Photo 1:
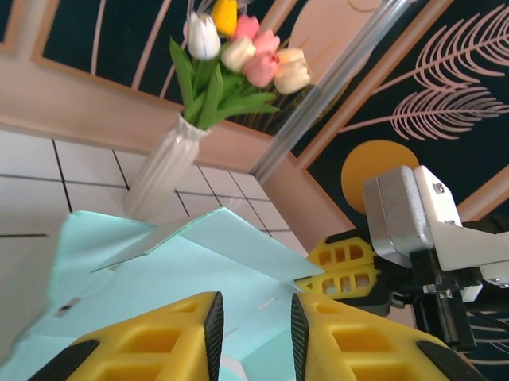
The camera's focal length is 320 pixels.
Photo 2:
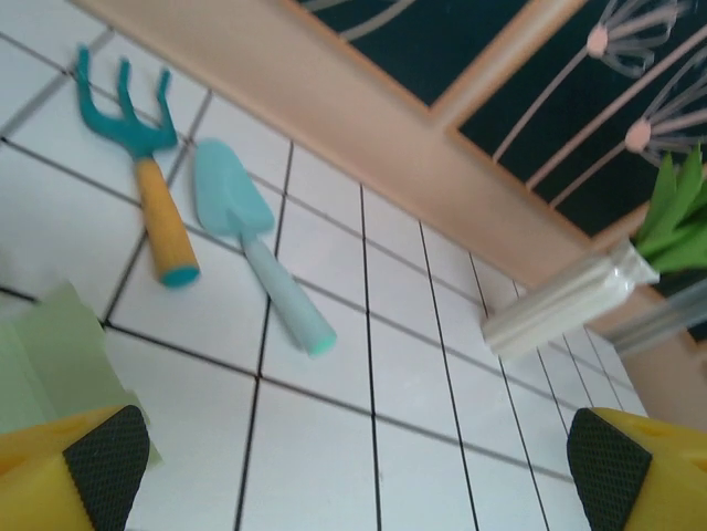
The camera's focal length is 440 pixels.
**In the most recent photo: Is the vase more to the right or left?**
right

